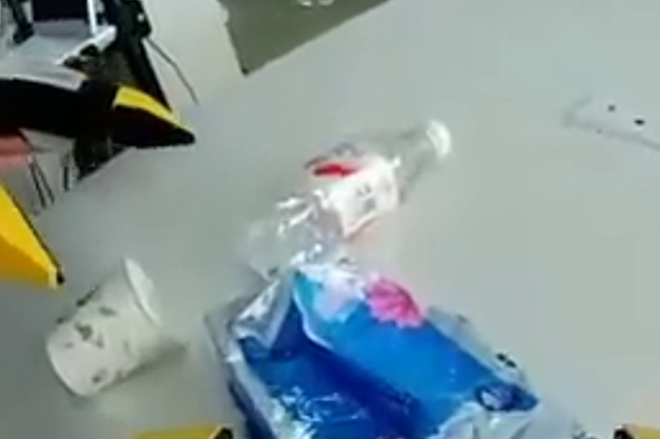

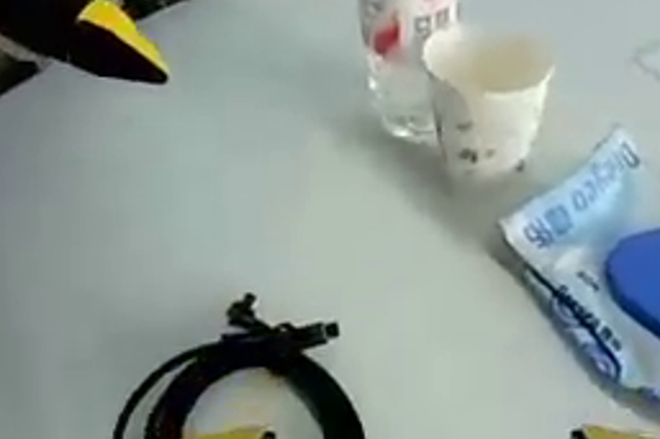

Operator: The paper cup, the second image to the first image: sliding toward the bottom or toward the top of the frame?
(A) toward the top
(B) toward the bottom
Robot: (B)
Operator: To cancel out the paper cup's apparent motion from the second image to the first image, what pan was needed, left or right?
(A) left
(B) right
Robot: (A)
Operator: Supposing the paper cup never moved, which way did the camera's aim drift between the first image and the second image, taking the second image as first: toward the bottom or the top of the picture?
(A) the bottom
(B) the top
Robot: (B)
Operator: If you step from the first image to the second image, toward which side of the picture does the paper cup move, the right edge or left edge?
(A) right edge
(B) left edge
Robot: (A)
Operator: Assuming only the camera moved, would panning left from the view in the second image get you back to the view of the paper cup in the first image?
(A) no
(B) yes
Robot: (A)
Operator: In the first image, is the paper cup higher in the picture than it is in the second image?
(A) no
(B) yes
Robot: (A)
